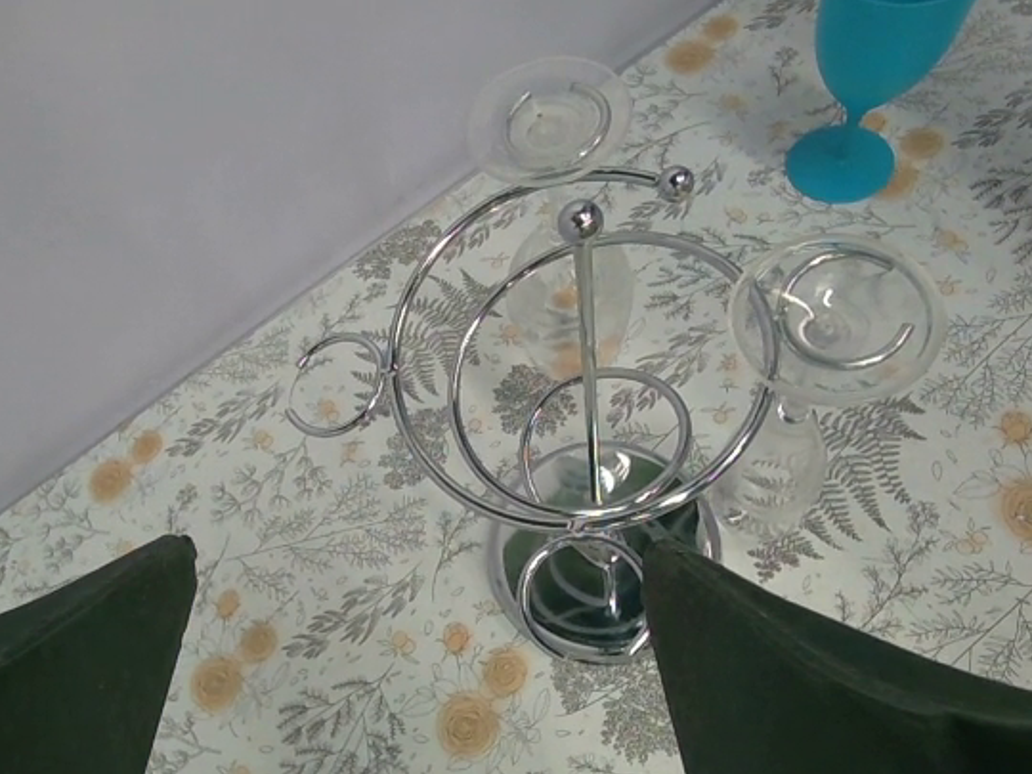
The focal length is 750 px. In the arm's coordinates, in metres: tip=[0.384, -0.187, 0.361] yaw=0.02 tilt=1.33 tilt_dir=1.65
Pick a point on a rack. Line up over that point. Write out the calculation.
Rack: at (570, 566)
Where the gripper would land: (548, 729)
Error right in the image ≈ 0.022 m
Error up in the image ≈ 0.095 m
Image right, in the arm's axes = (cos(yaw), sin(yaw)) = (cos(0.02), sin(0.02)) = (1.000, 0.020)
Image up, in the arm's axes = (-sin(yaw), cos(yaw)) = (-0.020, 1.000)
Move = error right × image right + error up × image up = 0.022 × (1.000, 0.020) + 0.095 × (-0.020, 1.000) = (0.020, 0.095) m
New position = tip + move = (0.384, -0.187) + (0.020, 0.095) = (0.404, -0.092) m
Distance to move = √(0.020² + 0.095²) = 0.097 m
Already lined up (within 0.02 m)? 0.097 ≥ 0.02, so no
